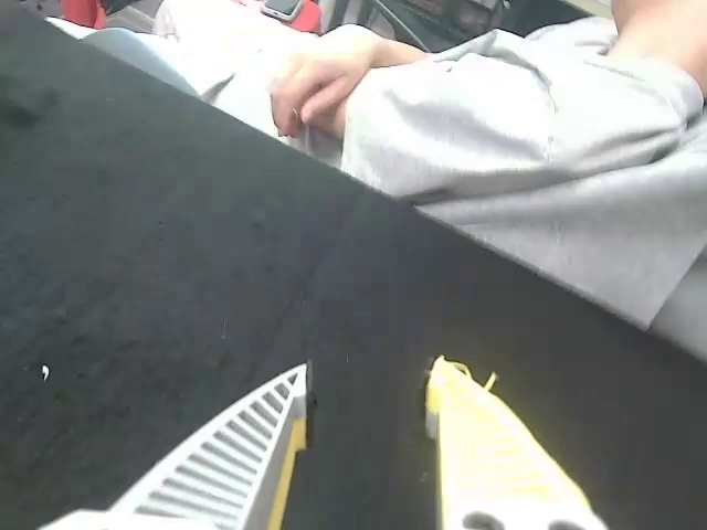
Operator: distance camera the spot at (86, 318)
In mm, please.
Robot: 269 mm.
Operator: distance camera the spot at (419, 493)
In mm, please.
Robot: 275 mm.
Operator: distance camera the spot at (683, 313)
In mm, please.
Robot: 475 mm.
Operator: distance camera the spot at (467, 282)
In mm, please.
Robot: 382 mm.
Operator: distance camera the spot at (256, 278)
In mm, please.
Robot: 319 mm.
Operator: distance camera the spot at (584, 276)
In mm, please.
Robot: 449 mm.
